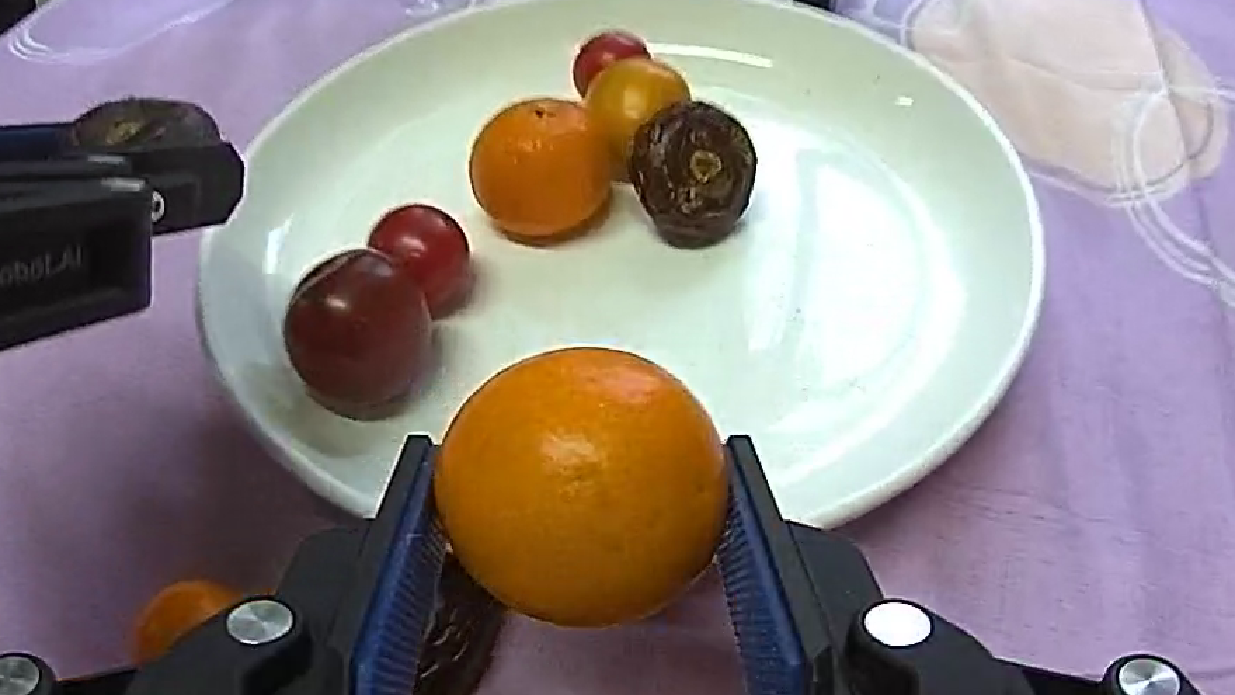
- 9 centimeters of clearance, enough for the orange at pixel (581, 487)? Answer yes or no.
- Yes.
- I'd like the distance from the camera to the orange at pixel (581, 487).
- The depth is 0.100 meters.
